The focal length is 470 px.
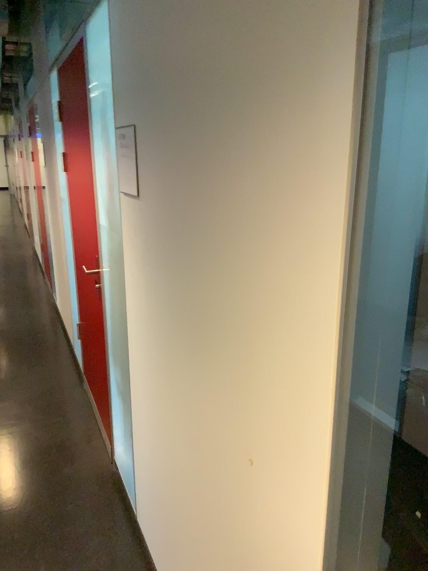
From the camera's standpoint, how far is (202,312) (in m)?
1.06

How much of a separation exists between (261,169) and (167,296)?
641 millimetres

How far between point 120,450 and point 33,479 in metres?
0.51

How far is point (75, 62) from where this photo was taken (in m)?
2.40

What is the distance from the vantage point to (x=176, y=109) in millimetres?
1085

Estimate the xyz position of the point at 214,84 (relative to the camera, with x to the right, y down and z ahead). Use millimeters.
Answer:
(2, -363, 882)

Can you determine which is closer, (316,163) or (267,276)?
(316,163)

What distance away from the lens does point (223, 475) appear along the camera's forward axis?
3.48 ft

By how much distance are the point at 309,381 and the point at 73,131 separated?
7.33 feet

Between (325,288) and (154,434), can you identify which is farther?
(154,434)

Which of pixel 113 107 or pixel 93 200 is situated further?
pixel 93 200

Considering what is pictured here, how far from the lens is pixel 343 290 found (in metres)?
0.60

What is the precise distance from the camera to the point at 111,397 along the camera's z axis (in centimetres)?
233

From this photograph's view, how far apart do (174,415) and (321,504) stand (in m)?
0.75

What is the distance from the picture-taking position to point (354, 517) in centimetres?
70

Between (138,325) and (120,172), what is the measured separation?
1.82 feet

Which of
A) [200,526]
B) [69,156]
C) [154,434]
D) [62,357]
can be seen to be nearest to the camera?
[200,526]

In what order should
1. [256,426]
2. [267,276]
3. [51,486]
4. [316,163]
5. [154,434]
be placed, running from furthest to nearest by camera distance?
1. [51,486]
2. [154,434]
3. [256,426]
4. [267,276]
5. [316,163]

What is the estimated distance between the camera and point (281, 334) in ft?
2.47

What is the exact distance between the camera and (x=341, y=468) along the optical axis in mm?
654

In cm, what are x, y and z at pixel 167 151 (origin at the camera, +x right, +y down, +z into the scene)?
(-11, -32, 118)

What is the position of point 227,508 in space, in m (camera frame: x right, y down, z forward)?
(0.03, 0.51, 1.06)

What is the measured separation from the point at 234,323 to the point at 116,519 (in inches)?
65.6
